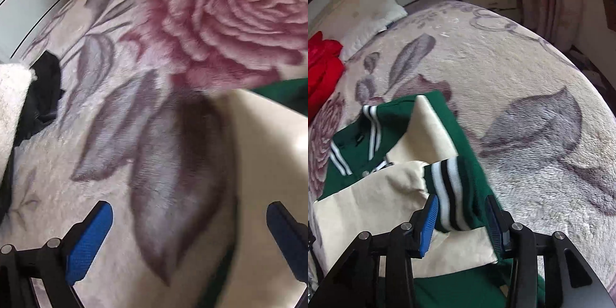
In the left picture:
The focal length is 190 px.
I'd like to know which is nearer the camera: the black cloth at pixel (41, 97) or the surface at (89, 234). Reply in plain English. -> The nearer one is the surface at (89, 234).
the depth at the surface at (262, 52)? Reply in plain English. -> Estimated at 0.228 m.
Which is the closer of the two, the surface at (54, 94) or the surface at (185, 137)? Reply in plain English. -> Looks like the surface at (185, 137).
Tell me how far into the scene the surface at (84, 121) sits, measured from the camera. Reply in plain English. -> Close to 0.280 m.
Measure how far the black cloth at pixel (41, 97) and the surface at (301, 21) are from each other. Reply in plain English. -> They're about 0.513 m apart.
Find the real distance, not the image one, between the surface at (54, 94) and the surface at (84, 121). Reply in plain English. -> Close to 0.102 m.
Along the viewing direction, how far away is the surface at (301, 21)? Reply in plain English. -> It's about 0.225 m away.
